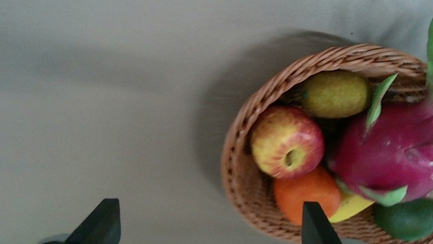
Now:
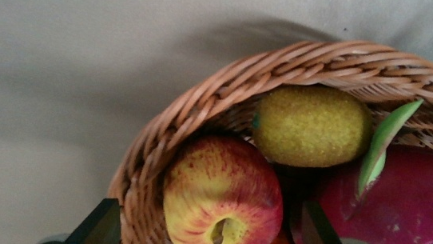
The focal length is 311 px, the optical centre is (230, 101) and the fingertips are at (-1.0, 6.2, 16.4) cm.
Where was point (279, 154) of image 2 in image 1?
[320, 111]
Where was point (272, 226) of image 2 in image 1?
[319, 151]
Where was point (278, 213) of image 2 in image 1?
[322, 144]
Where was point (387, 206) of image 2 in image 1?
[382, 133]
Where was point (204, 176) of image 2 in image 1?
[280, 126]
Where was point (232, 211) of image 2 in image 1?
[298, 144]
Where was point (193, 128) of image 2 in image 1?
[276, 99]
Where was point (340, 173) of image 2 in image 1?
[355, 120]
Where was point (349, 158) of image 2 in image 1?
[360, 109]
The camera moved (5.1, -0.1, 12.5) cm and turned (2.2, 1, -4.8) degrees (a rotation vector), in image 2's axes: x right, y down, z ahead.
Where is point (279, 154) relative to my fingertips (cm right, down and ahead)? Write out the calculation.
In image 1: (320, 111)
Lens distortion: small
Corrected for the turn = (320, 111) rotated by (-2.2, -1, 4.8) degrees = (313, 130)
Parallax in x = 313 - 279 = 34 px
Pixels from centre = 313 - 230 = 83 px
Depth = (focal length * move right - pixels from centre * move ahead) / parallax = (311 * 5.1 - 83 * 12.5) / 34 = (1586.1 - 1037.5) / 34 = 548.6 / 34 = 16.1 cm
Right of the camera = (x - centre x) * depth / focal length = (279 - 230) * 16.1 / 311 = 2.5 cm
Down from the camera = (y - centre y) * depth / focal length = (154 - 101) * 16.1 / 311 = 2.7 cm
From the fingertips = (right, down, depth) - fingertips = (2.5, 2.7, 16.1) - (-1.0, 6.2, 16.4) = (3.5, -3.5, -0.3) cm
Between the fingers? no
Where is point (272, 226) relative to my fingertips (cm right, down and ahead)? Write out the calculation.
In image 1: (319, 151)
Lens distortion: small
Corrected for the turn = (319, 151) rotated by (-2.2, -1, 4.8) degrees = (309, 170)
Parallax in y = 170 - 226 = -56 px
Pixels from centre = 170 - 101 = 69 px
Depth = (focal length * move down - pixels from centre * move ahead) / parallax = (311 * (-0.1) - 69 * 12.5) / (-56) = (-31.1 - 862.5) / (-56) = -893.6 / (-56) = 16.0 cm
Right of the camera = (x - centre x) * depth / focal length = (272 - 230) * 16.0 / 311 = 2.2 cm
Down from the camera = (y - centre y) * depth / focal length = (226 - 101) * 16.0 / 311 = 6.4 cm
From the fingertips = (right, down, depth) - fingertips = (2.2, 6.4, 16.0) - (-1.0, 6.2, 16.4) = (3.2, 0.2, -0.4) cm
Between the fingers? maybe
